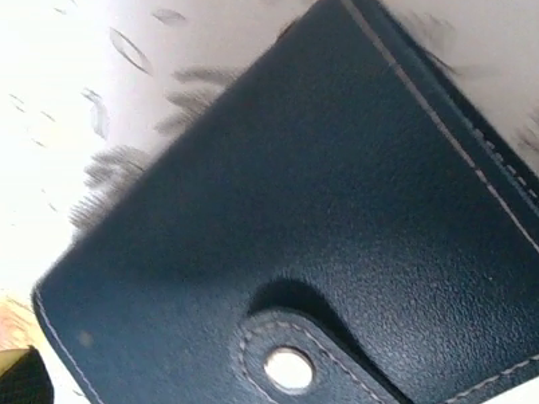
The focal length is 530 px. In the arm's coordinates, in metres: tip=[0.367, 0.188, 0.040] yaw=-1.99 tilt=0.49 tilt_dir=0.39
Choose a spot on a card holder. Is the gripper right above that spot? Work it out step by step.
Card holder: at (325, 251)
Going straight down, the gripper lands at: (312, 364)
Offset right in the picture ≈ 0.002 m
Offset up in the picture ≈ 0.022 m
Picture right, in the arm's axes = (cos(yaw), sin(yaw)) = (cos(-1.99), sin(-1.99)) = (-0.407, -0.913)
Picture up, in the arm's axes = (-sin(yaw), cos(yaw)) = (0.913, -0.407)
Move = offset right × picture right + offset up × picture up = 0.002 × (-0.407, -0.913) + 0.022 × (0.913, -0.407) = (0.019, -0.011) m
New position = tip + move = (0.367, 0.188) + (0.019, -0.011) = (0.386, 0.177) m
Distance to move = √(0.019² + (-0.011)²) = 0.022 m
Lined up (within 0.02 m)? 0.022 ≥ 0.02, so no
